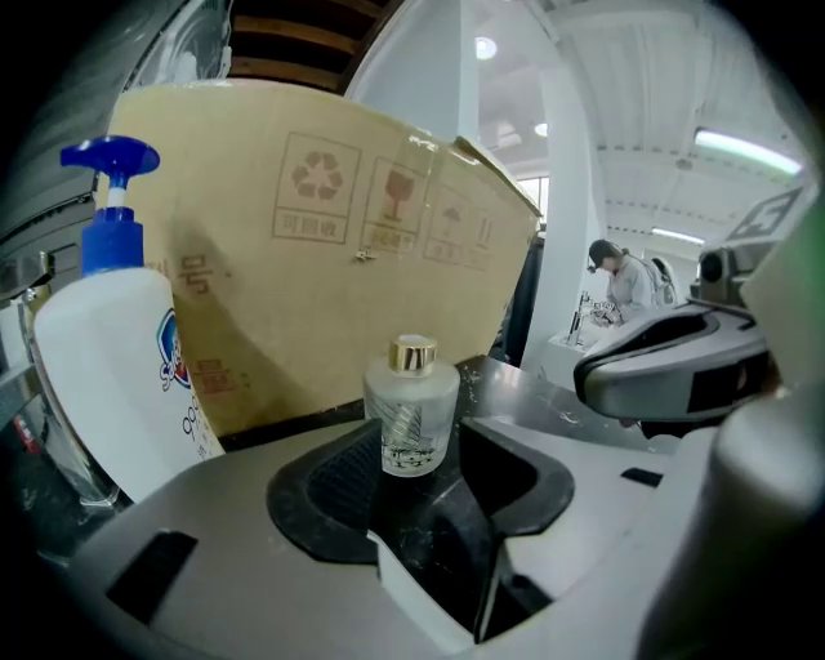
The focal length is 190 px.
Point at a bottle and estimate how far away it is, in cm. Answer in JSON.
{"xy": [410, 391], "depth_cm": 10.7}
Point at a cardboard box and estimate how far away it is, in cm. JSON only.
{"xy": [311, 227], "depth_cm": 11.1}
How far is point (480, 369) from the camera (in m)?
0.291
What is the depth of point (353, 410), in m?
0.190
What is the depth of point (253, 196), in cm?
8.2
